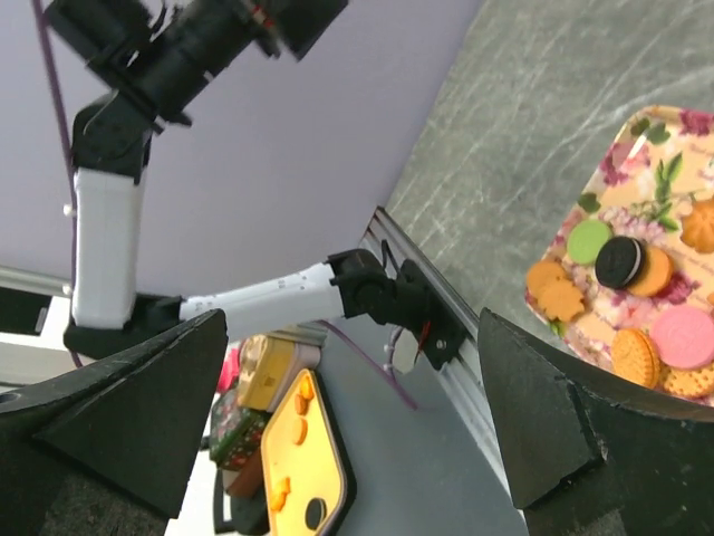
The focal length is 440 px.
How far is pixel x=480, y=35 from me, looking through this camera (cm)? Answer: 69.2 cm
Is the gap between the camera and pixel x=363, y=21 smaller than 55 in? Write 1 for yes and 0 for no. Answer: 1
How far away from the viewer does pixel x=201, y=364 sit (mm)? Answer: 127 mm
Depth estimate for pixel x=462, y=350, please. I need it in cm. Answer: 53.9 cm
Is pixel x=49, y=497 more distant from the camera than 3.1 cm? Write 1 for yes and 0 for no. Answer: 1
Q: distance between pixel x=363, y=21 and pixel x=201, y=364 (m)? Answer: 0.709 m
